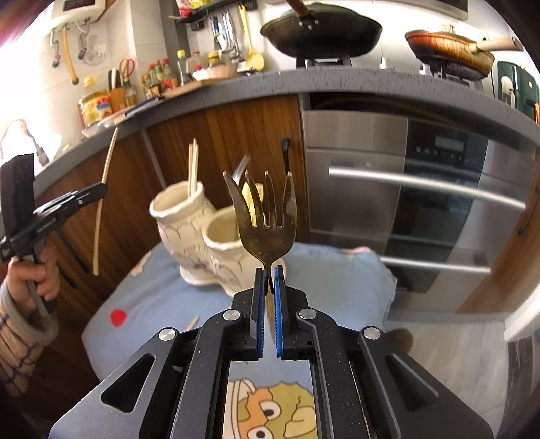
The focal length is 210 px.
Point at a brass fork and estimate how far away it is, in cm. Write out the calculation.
Pixel: (269, 239)
Edge pixels: (239, 235), (296, 220)
Apparent size = sqrt((296 - 239)**2 + (235 - 220)**2) = 59 px
Real size ~ 3.4 cm
Depth = focal length * real size / apparent size = 210 * 3.4 / 59 = 12.1 cm
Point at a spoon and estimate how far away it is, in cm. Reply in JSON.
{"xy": [253, 60], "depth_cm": 70.4}
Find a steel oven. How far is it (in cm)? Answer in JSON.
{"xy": [435, 197], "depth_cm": 33.1}
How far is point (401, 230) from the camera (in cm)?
41.5
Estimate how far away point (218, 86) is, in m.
0.335
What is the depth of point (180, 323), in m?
0.269
